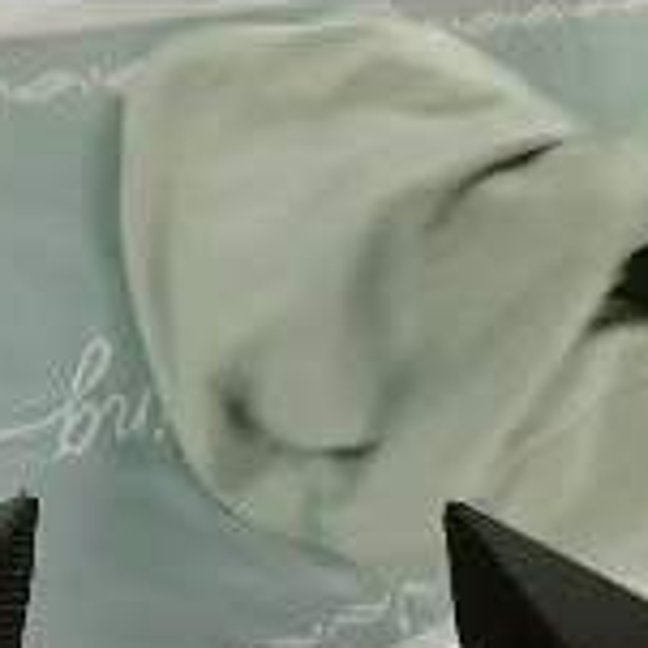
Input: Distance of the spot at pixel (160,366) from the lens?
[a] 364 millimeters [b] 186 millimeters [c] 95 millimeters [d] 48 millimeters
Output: a
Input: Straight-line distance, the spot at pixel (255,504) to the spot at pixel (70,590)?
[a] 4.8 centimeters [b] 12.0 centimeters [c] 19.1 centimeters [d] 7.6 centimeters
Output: d
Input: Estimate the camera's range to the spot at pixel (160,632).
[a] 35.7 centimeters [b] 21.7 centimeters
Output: a
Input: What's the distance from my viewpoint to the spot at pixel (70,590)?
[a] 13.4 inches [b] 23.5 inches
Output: a
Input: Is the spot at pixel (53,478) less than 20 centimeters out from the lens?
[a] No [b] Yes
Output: a
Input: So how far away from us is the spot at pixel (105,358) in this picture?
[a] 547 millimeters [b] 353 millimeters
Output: b
